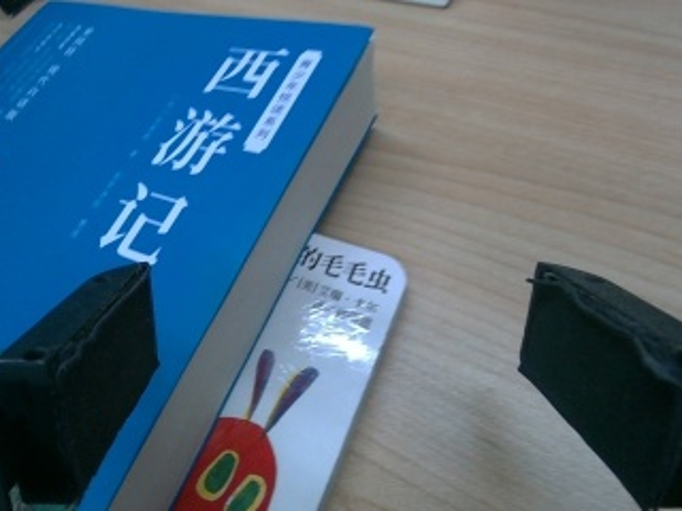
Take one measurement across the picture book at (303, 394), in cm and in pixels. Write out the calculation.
Actual span: about 3.6 cm
Edge pixels: (246, 365), (352, 419)
Apparent span = sqrt((352 - 246)^2 + (419 - 365)^2) = 119 px
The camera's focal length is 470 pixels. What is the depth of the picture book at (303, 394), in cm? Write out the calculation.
Depth = focal length * actual span / apparent span = 470 * 3.6 / 119 = 14.2 cm
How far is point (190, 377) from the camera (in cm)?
11.6
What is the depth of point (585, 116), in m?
0.175
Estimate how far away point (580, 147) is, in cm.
16.9
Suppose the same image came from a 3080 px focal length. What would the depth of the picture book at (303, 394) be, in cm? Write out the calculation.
Depth = focal length * actual span / apparent span = 3080 * 3.6 / 119 = 93.2 cm
